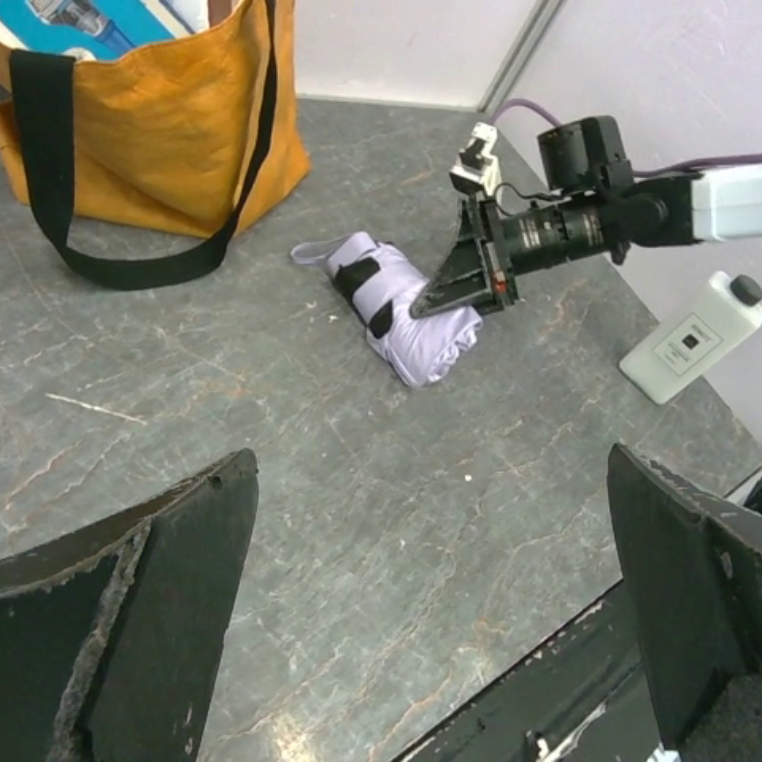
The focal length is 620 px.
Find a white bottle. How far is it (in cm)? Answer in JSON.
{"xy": [724, 313], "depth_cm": 67.1}
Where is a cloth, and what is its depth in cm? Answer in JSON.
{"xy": [372, 273], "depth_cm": 60.2}
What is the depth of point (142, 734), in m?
0.091
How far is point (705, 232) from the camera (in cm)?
49.9
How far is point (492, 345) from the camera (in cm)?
69.9
